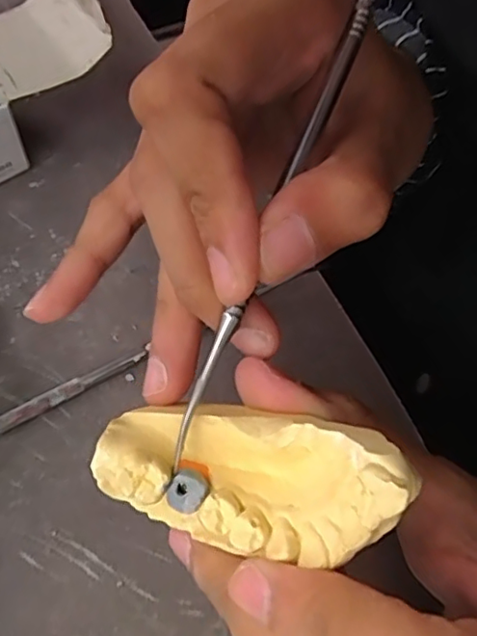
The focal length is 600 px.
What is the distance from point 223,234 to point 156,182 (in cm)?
2.1

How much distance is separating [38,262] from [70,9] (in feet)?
0.364

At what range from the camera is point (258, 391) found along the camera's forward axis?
0.442 ft

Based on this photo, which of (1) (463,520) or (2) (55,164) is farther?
(2) (55,164)

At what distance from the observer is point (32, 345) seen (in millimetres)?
213

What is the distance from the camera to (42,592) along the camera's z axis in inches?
6.91

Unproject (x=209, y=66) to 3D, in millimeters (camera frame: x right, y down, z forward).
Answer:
(-6, -49, 115)

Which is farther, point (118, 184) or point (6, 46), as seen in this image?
point (6, 46)

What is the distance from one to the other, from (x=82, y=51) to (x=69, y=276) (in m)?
0.127

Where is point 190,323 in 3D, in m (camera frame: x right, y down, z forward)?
(-0.012, 0.001, 0.143)

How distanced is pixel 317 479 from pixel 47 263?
0.150 metres

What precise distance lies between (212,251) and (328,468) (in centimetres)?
4.9

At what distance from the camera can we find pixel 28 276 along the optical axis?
0.227m

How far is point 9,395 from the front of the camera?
20.3 centimetres

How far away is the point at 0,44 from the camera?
0.783 ft

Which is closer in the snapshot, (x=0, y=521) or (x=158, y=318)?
(x=158, y=318)

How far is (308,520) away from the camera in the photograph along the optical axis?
11.9 cm

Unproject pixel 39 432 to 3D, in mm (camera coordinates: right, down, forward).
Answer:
(-65, 37, 198)

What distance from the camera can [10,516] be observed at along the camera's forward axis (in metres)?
0.184

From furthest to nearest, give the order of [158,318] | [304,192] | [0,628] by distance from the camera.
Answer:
[0,628] → [158,318] → [304,192]

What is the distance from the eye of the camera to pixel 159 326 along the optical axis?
146mm

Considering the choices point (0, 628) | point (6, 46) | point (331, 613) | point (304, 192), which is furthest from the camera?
point (6, 46)
